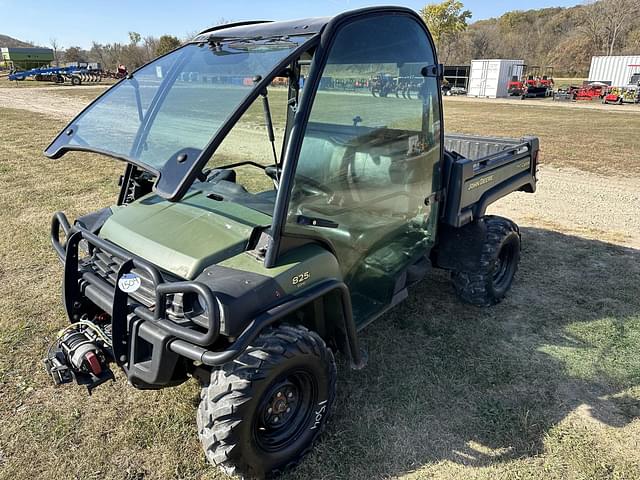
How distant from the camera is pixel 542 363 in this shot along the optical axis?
3.19 metres

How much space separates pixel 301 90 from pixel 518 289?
9.40ft

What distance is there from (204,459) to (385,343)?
145cm

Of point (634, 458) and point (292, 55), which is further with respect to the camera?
point (634, 458)

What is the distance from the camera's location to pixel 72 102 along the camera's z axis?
2112 cm

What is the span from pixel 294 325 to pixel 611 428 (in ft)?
6.09

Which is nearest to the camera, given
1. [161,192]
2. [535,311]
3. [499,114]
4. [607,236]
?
[161,192]

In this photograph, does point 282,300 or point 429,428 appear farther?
point 429,428

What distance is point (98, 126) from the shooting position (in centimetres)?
263

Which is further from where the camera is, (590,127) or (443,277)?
(590,127)

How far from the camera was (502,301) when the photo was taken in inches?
155

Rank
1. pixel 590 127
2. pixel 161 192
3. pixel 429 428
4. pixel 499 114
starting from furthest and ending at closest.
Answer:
pixel 499 114 > pixel 590 127 > pixel 429 428 > pixel 161 192

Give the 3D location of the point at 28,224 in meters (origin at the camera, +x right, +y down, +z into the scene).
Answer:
(-3.42, -0.18, 5.66)

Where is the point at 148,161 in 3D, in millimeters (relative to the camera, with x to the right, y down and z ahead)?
(-758, -347, 2133)

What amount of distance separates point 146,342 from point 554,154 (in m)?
10.2

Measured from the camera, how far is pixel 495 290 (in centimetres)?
382

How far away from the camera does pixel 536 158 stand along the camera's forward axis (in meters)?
4.62

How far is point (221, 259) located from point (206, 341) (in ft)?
1.54

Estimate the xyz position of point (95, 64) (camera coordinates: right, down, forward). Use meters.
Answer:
(-20.42, -15.96, 43.91)

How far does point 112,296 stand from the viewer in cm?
233

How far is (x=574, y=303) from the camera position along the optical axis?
3930 mm

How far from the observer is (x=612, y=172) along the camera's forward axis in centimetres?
855

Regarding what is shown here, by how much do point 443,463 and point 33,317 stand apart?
10.2ft
